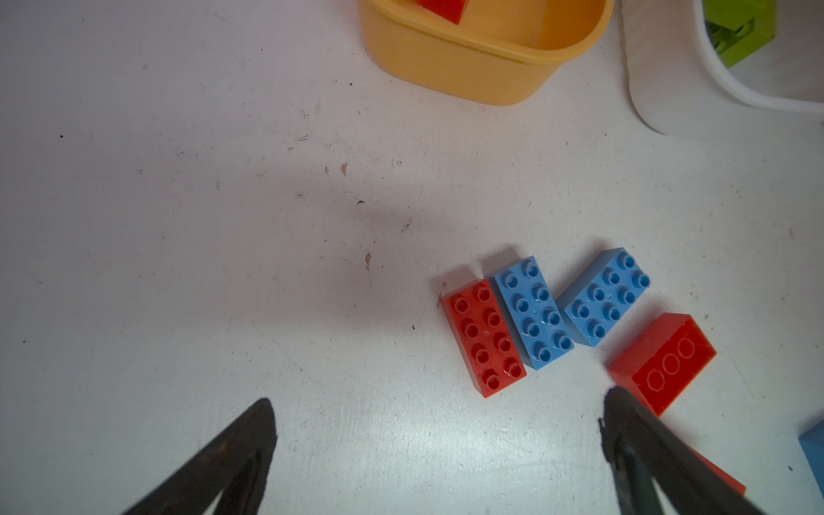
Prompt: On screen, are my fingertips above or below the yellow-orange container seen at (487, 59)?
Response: Below

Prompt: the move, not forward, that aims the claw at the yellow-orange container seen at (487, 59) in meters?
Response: Right by 0.046 m, up by 0.106 m

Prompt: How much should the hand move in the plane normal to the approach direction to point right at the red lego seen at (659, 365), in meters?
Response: Right by 0.169 m, down by 0.065 m

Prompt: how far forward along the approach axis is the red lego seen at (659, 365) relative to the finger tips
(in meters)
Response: 0.080 m

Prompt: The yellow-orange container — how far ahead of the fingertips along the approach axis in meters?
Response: 0.138 m

